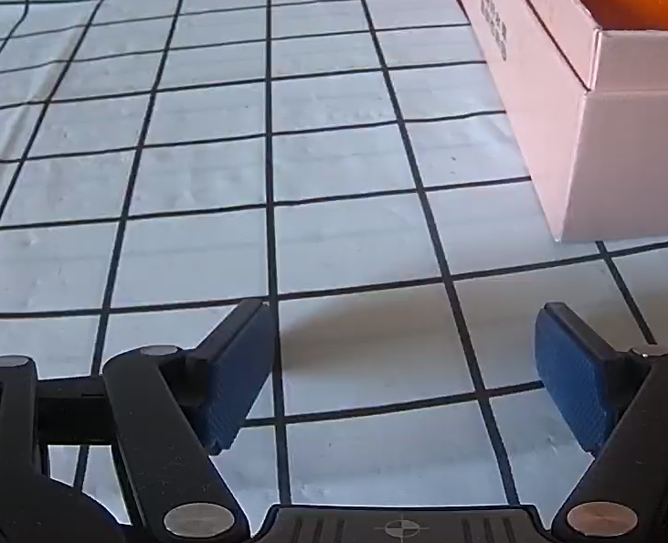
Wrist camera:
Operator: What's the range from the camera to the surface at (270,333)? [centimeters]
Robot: 14cm
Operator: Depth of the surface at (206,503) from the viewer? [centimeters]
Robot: 7cm
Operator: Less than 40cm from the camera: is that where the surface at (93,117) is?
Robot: yes
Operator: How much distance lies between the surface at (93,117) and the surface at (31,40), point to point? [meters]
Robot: 0.10m
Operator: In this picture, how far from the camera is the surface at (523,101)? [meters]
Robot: 0.21m
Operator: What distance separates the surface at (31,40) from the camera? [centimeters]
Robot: 31cm
